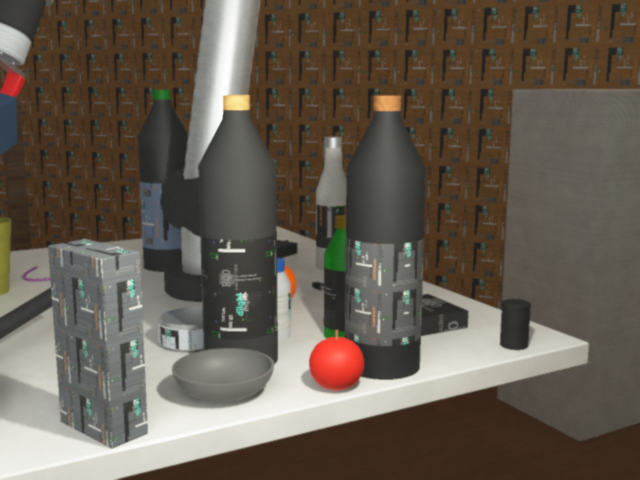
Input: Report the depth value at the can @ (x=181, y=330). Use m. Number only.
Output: 0.930
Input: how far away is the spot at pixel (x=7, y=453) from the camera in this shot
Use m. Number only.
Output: 0.684
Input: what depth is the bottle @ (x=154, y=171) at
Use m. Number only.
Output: 1.299
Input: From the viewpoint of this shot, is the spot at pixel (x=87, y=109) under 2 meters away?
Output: no
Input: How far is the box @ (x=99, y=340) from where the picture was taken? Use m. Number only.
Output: 0.677
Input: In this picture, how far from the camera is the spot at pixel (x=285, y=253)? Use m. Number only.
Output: 1.445
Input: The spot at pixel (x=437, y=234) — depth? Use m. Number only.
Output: 3.390
